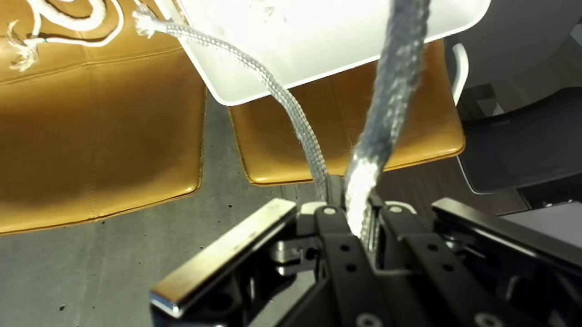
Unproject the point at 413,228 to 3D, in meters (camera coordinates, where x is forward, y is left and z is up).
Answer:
(0.117, -0.043, -0.023)

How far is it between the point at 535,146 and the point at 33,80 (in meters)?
1.410

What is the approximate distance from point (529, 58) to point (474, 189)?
0.527m

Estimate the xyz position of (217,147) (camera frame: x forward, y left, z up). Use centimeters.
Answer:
(67.1, 14.8, 3.1)

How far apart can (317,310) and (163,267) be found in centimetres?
55.8

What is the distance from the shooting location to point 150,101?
54.8 centimetres

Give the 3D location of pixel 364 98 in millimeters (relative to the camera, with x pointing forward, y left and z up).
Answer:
(557, -123, 109)

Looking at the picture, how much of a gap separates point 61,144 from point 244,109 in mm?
300

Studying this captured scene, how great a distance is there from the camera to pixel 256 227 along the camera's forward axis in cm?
11.7

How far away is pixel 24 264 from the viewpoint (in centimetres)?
58.8

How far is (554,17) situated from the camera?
1.061 m

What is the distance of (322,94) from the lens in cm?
56.2

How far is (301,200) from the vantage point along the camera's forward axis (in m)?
0.613

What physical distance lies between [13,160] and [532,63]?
1537 millimetres

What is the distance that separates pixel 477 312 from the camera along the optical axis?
0.072 m

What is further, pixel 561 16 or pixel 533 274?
pixel 561 16

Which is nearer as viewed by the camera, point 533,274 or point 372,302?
point 372,302

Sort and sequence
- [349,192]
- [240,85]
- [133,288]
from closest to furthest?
1. [349,192]
2. [240,85]
3. [133,288]

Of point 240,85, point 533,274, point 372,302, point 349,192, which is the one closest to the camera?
point 372,302

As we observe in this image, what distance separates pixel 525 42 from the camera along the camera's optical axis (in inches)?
44.48

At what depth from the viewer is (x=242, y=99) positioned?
1.581 feet

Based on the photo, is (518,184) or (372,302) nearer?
(372,302)

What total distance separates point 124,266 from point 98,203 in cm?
14.1
